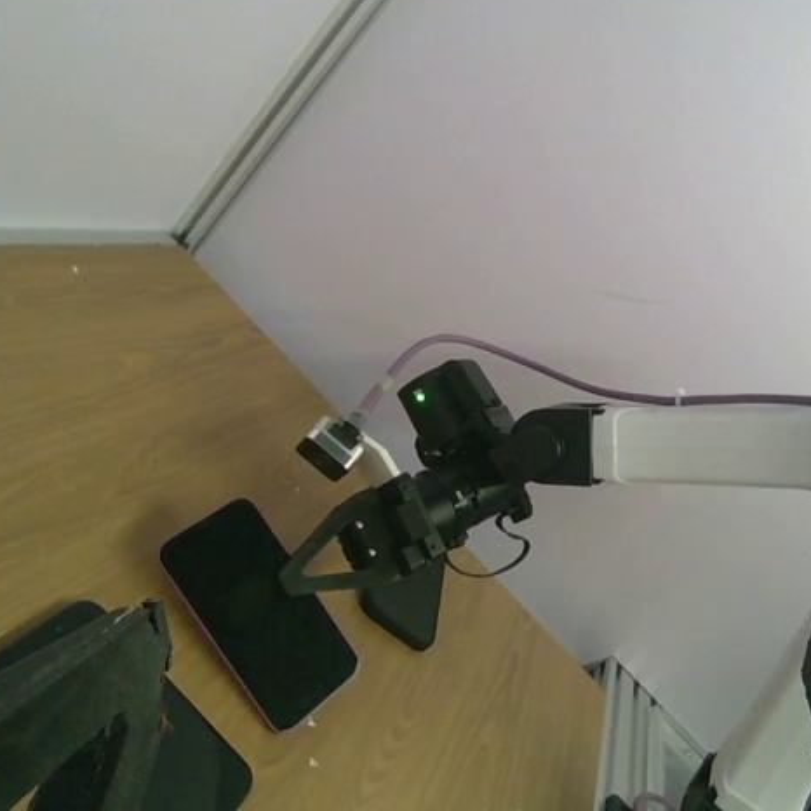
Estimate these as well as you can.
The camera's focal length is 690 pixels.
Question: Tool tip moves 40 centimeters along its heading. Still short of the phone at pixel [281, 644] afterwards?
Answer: No.

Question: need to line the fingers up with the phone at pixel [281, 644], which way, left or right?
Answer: Confirmed: left.

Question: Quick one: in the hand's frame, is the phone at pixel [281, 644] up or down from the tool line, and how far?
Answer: You'd move 26.4 centimeters down.

